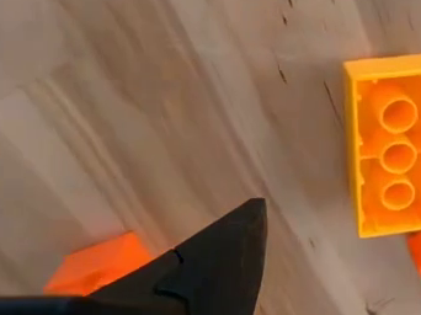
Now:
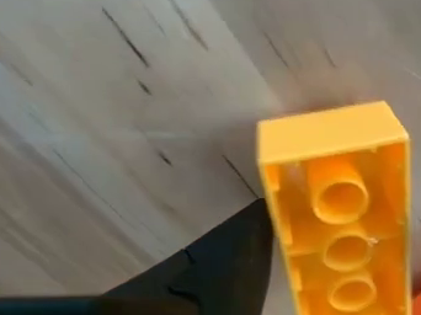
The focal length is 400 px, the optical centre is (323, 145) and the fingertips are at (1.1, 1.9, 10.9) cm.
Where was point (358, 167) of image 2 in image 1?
[414, 91]
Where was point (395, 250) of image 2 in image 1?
out of view
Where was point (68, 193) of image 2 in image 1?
[208, 94]
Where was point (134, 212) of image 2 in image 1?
[249, 116]
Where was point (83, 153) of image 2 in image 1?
[229, 63]
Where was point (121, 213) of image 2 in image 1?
[239, 115]
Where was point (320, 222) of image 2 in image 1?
[383, 130]
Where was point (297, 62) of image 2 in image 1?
[388, 21]
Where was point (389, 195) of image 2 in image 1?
out of view
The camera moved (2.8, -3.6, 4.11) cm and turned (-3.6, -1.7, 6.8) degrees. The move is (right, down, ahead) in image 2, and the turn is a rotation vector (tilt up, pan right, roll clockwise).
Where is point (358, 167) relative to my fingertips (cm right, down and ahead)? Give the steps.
Match in image 1: (414, 91)
Lens distortion: small
Without the rotation = (414, 91) rotated by (3.6, 1.7, -6.8) degrees = (419, 53)
Disparity in y = 53 - 167 = -114 px
Pixels from centre = 53 - 145 = -92 px
Depth = (focal length · move down - pixels from centre · move ahead) / disparity = (400 · (-3.6) - (-92) · 4.11) / (-114) = (-1440 - (-378.12)) / (-114) = -1061.88 / (-114) = 9.3 cm
Right of the camera = (x - centre x) · depth / focal length = (358 - 323) · 9.3 / 400 = 0.8 cm
Down from the camera = (y - centre y) · depth / focal length = (167 - 145) · 9.3 / 400 = 0.5 cm
Offset = (right, down, depth) - fingertips = (0.8, 0.5, 9.3) - (1.1, 1.9, 10.9) = (-0.3, -1.4, -1.6) cm
Between the fingers? no
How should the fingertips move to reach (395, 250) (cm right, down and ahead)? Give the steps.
Match in image 1: out of view, so can't triangulate
Depth ≈ 10.3 cm
Right of the camera = (x - centre x) · depth / focal length = (395 - 323) · 10.3 / 400 = 1.9 cm
Down from the camera = (y - centre y) · depth / focal length = (250 - 145) · 10.3 / 400 = 2.7 cm
Offset = (right, down, depth) - fingertips = (1.9, 2.7, 10.3) - (1.1, 1.9, 10.9) = (0.8, 0.8, -0.6) cm
Between the fingers? yes
